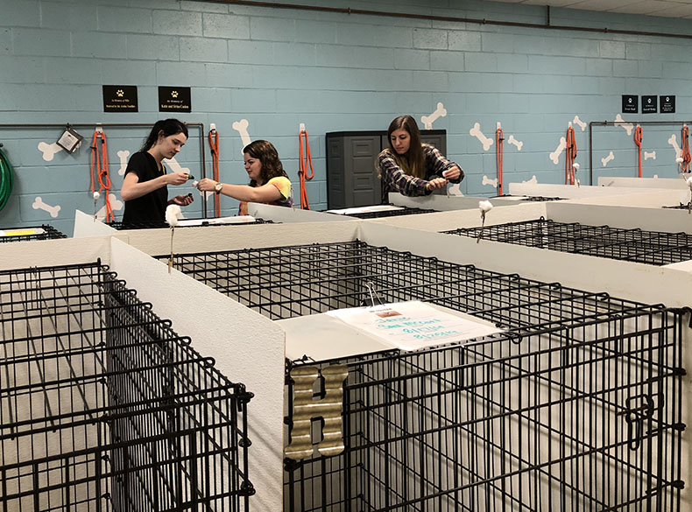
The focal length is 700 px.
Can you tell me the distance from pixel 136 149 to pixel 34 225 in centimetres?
93

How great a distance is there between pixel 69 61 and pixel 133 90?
480mm

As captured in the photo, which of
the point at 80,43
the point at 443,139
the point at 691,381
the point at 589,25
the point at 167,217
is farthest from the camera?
the point at 589,25

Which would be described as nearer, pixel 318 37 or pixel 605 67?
pixel 318 37

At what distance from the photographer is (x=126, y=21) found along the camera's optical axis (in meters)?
5.21

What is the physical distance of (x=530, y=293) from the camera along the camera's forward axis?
1893 millimetres

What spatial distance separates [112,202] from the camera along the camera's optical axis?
5.35 meters

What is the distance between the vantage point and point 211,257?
2.48m

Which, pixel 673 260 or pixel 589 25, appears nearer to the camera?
pixel 673 260

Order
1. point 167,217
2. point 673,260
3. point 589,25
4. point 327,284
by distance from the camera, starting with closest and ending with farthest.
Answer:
1. point 167,217
2. point 673,260
3. point 327,284
4. point 589,25

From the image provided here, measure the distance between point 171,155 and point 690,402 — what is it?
2714 millimetres

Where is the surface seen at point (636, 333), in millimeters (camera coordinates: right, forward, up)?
(583, 1410, -155)

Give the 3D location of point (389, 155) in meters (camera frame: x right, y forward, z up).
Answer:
(0.24, 3.87, 0.55)

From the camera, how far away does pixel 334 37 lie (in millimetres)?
5949

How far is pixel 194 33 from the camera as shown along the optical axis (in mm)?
5445

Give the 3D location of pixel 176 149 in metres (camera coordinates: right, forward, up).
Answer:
(-0.85, 3.51, 0.53)

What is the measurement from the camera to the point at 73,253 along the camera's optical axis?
236 centimetres

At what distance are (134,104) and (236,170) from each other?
942 millimetres

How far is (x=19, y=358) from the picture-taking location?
161 cm

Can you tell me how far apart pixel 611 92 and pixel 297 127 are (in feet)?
12.0

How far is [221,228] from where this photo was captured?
2514mm

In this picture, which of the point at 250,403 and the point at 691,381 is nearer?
the point at 250,403

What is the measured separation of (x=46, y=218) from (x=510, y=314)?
434 cm
